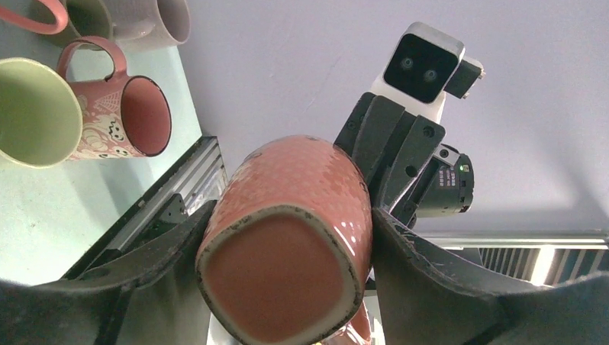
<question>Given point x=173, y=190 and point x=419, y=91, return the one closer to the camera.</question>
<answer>Point x=419, y=91.</answer>
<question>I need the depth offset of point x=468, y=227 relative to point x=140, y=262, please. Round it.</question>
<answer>73 centimetres.</answer>
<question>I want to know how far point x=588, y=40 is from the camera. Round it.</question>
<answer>58 centimetres.</answer>
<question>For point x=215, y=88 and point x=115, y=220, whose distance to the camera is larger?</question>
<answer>Point x=215, y=88.</answer>
